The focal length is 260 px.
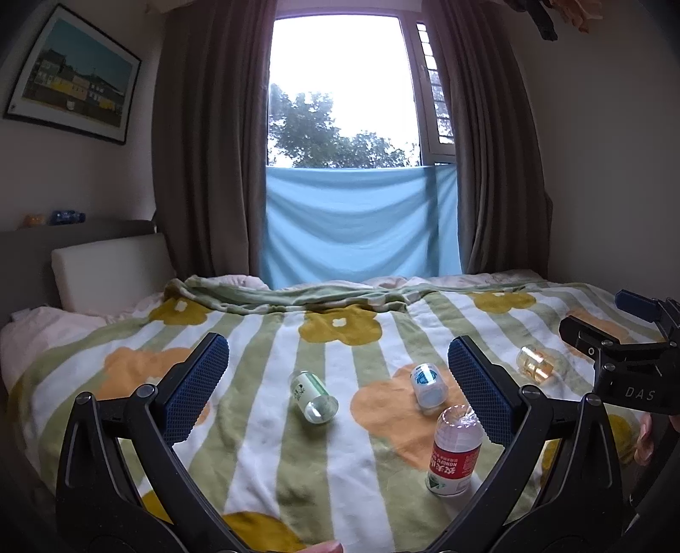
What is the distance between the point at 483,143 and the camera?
1092mm

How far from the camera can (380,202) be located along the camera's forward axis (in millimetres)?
1342

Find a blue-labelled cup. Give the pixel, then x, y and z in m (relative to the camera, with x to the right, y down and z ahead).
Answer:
[427, 385], at (0.153, 0.218, 0.406)

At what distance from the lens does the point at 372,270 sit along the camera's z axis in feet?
4.531

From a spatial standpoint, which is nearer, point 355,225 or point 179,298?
point 179,298

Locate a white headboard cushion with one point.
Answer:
(111,272)

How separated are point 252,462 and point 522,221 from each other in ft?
5.100

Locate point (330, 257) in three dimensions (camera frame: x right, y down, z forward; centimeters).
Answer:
(-5.3, -2.3, 136.3)

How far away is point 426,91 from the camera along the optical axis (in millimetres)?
1252

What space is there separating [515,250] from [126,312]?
1.815 metres

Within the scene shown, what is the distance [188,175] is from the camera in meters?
1.088

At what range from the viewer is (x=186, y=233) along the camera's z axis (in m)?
1.114

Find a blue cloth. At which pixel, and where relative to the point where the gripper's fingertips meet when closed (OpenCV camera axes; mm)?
(361, 221), offset (111, -241, 1219)

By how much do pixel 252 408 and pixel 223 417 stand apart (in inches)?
2.40

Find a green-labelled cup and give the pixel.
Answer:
[313, 398]

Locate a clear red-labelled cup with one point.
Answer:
(453, 451)

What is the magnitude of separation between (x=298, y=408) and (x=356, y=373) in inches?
6.49

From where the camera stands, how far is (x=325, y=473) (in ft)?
0.893

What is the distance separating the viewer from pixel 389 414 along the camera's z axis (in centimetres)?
40.0

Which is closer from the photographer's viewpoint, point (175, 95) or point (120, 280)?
point (120, 280)

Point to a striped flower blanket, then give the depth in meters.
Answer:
(340, 468), 0.281 meters

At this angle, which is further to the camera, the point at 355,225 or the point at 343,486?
the point at 355,225

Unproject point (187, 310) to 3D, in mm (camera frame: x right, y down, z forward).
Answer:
(-510, 162, 753)
